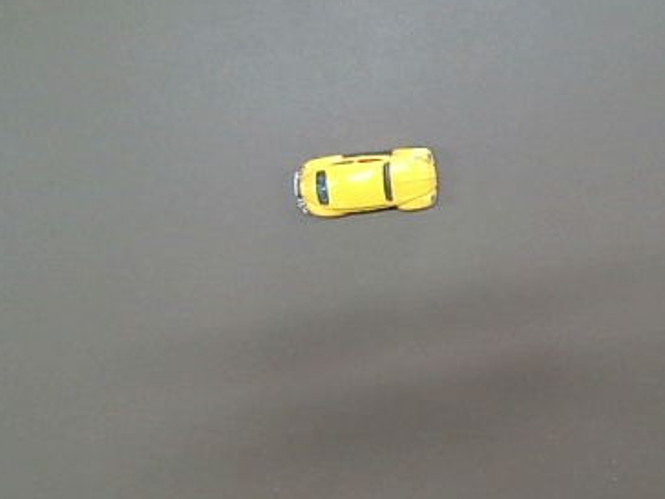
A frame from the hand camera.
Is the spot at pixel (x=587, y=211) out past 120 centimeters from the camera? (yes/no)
No.
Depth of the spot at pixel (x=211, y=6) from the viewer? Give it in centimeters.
Approximately 55.6 centimeters.
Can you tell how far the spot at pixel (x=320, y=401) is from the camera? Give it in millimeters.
Approximately 596 millimeters.
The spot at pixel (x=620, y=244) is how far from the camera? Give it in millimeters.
Approximately 554 millimeters.
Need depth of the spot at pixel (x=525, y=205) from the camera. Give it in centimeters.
Approximately 55.7 centimeters.
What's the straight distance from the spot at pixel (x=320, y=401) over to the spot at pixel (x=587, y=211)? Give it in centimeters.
Approximately 27.0 centimeters.
